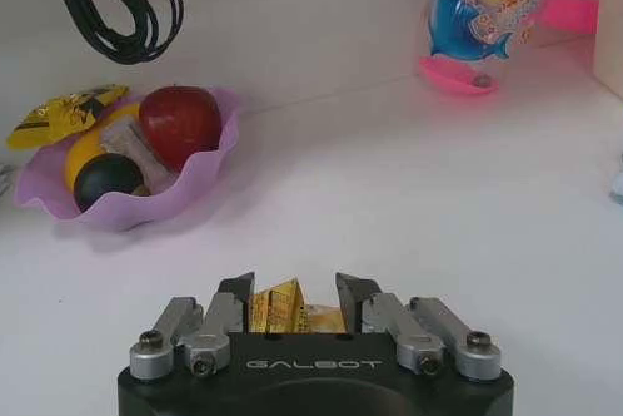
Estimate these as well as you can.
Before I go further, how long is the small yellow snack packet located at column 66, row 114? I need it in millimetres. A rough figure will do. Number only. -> 136
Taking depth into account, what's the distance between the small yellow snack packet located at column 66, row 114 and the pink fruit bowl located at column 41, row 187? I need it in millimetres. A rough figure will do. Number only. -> 73
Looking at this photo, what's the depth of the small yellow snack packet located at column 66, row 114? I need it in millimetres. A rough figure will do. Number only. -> 467
